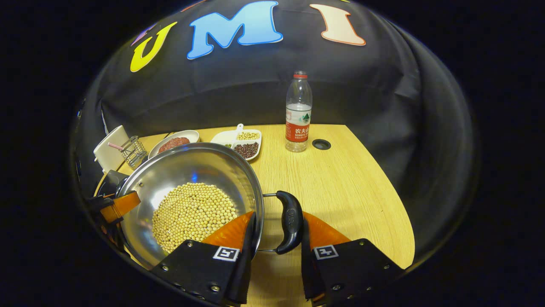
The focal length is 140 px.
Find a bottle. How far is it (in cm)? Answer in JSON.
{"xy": [299, 93], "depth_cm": 26.2}
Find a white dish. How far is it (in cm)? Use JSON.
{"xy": [188, 133], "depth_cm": 43.7}
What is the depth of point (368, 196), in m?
0.21
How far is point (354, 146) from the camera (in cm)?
36.0
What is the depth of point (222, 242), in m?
0.07
